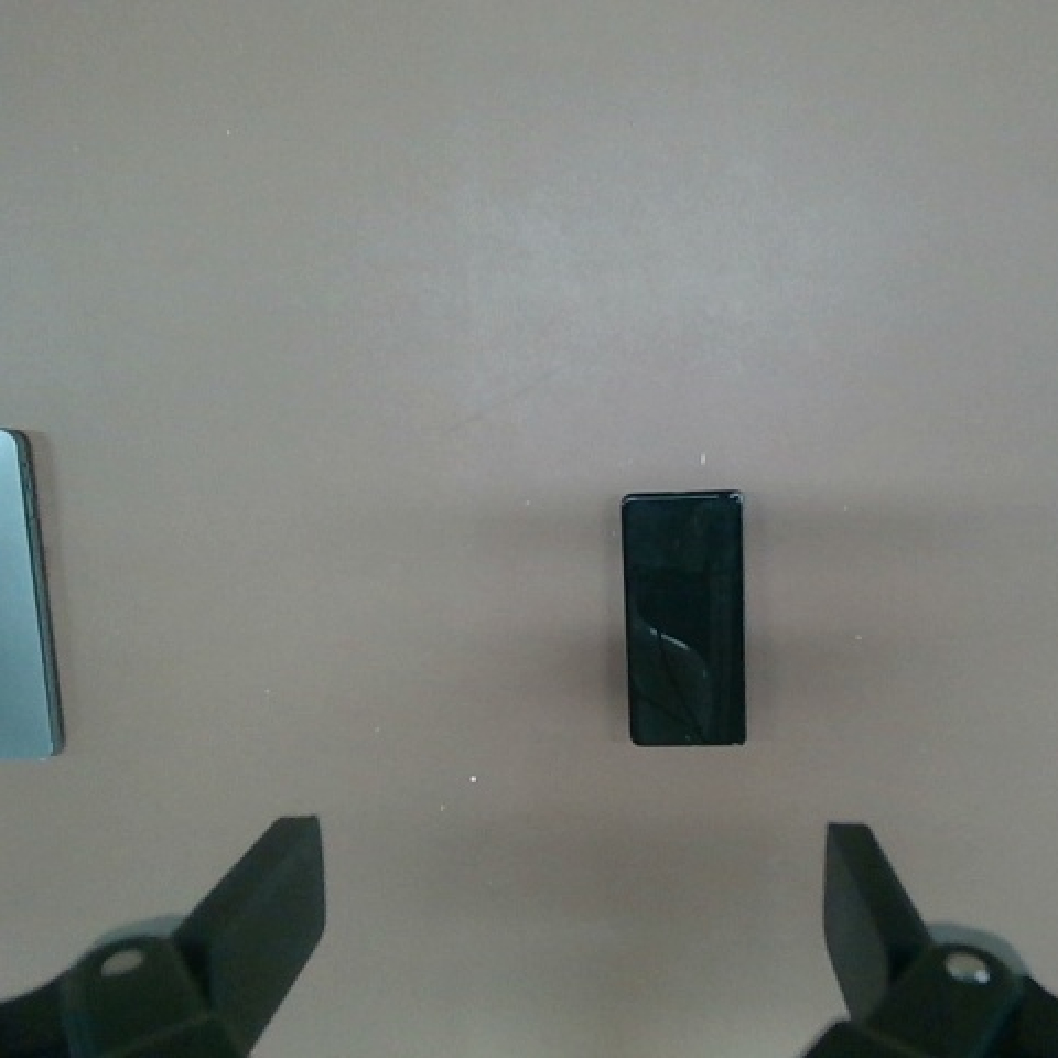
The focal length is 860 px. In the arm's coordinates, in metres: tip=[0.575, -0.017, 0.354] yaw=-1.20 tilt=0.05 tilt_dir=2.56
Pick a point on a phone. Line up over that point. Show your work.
Phone: pixel (684, 538)
Where the gripper would land: (638, 548)
Offset right in the picture ≈ 0.028 m
Offset up in the picture ≈ 0.005 m
Picture right, in the arm's axes = (cos(yaw), sin(yaw)) = (cos(-1.20), sin(-1.20)) = (0.362, -0.932)
Picture up, in the arm's axes = (-sin(yaw), cos(yaw)) = (0.932, 0.362)
Move = offset right * picture right + offset up * picture up = 0.028 * (0.362, -0.932) + 0.005 * (0.932, 0.362) = (0.015, -0.024) m
Goal = tip + move = (0.575, -0.017) + (0.015, -0.024) = (0.590, -0.041) m
Distance to move = sqrt(0.015^2 + (-0.024)^2) = 0.028 m
Lined up already (within 0.02 m)? 0.028 >= 0.02, so no
